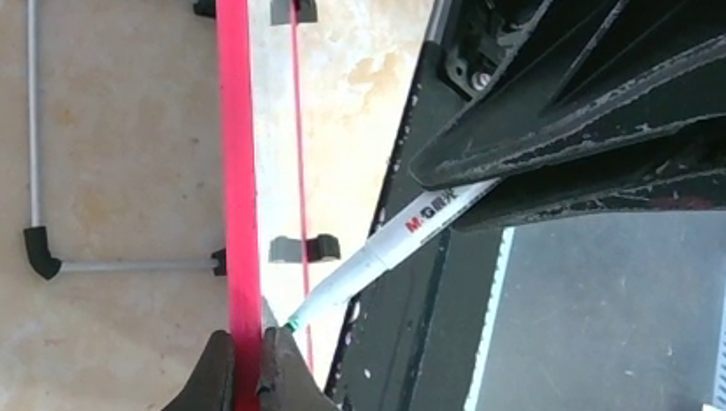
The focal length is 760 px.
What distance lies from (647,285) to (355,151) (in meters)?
0.360

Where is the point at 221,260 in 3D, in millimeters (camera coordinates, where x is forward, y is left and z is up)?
(409, 78, -30)

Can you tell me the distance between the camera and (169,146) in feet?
1.310

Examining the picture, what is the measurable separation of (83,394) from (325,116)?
0.227 m

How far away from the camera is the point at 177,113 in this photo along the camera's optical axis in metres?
0.406

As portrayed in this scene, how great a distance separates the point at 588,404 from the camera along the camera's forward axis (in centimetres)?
63.5

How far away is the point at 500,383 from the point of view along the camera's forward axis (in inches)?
22.15

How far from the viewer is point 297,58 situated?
47.1 centimetres

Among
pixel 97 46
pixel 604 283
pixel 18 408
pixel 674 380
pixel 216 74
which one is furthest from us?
pixel 674 380

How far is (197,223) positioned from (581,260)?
0.367m

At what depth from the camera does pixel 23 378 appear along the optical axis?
1.073ft

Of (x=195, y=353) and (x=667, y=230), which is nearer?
(x=195, y=353)

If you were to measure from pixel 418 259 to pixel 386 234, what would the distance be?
32.8 cm

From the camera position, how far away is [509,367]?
1.876 ft

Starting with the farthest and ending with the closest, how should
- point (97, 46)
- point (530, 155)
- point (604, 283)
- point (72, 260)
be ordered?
point (604, 283), point (97, 46), point (72, 260), point (530, 155)

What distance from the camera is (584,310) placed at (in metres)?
0.650

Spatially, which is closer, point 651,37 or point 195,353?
point 651,37

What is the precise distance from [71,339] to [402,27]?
1.050 feet

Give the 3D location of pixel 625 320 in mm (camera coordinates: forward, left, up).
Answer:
(690, -223, -101)

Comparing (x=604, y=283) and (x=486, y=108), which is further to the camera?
(x=604, y=283)

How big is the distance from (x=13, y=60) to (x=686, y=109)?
0.979ft

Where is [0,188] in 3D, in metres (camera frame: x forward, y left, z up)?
(0.332, 0.168, 0.008)

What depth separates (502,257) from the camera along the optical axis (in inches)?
22.94
